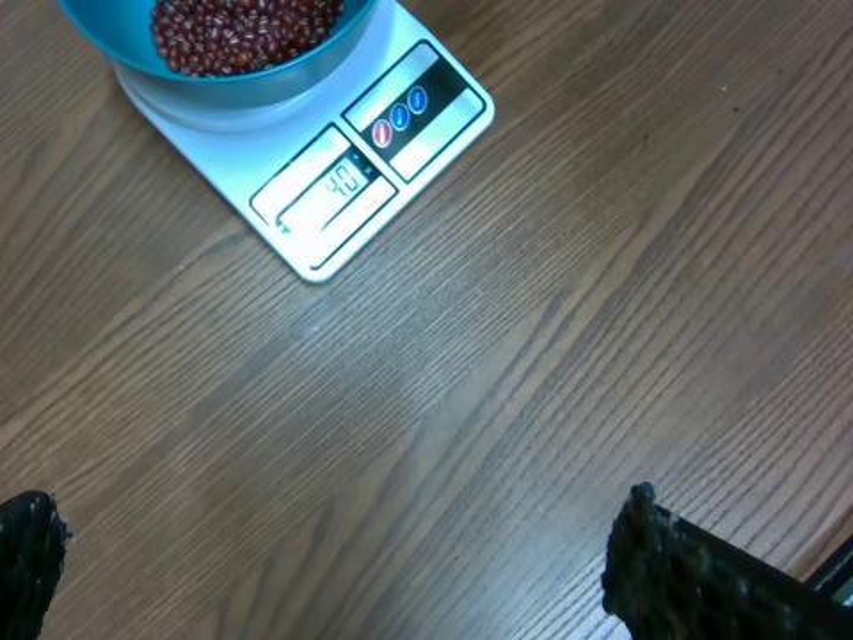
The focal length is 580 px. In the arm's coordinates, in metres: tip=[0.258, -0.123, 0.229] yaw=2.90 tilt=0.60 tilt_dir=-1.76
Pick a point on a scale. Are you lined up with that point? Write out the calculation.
Scale: at (318, 160)
Spot straight below the gripper: (354, 437)
Offset right in the picture ≈ -0.021 m
Offset up in the picture ≈ 0.157 m
Picture right, in the arm's axes = (cos(yaw), sin(yaw)) = (cos(2.90), sin(2.90)) = (-0.971, 0.239)
Picture up, in the arm's axes = (-sin(yaw), cos(yaw)) = (-0.239, -0.971)
Move = offset right · picture right + offset up · picture up = -0.021 · (-0.971, 0.239) + 0.157 · (-0.239, -0.971) = (-0.017, -0.157) m
Goal = tip + move = (0.258, -0.123) + (-0.017, -0.157) = (0.241, -0.280) m
Distance to move = √((-0.017)² + (-0.157)²) = 0.158 m
Lined up (within 0.02 m)? 0.158 ≥ 0.02, so no
